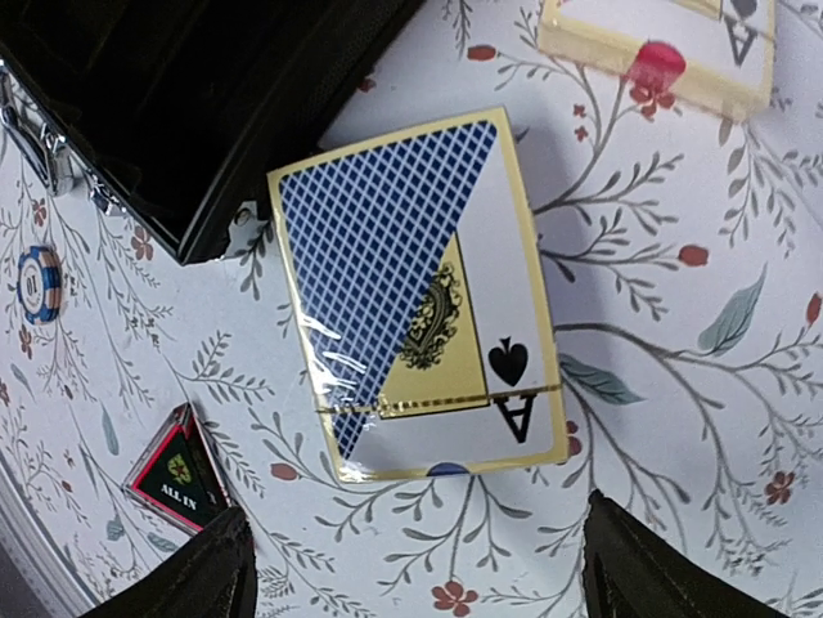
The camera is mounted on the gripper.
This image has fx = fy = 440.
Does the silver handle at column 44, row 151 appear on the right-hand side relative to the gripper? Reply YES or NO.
NO
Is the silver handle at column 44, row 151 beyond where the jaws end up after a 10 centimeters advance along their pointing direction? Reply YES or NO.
NO
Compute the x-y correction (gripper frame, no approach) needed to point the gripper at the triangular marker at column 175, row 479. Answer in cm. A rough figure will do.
10 centimeters left, then 4 centimeters down
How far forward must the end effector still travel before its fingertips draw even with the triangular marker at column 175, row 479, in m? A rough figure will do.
0.05 meters
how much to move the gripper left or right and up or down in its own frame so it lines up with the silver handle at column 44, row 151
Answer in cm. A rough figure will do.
15 centimeters left, then 9 centimeters up
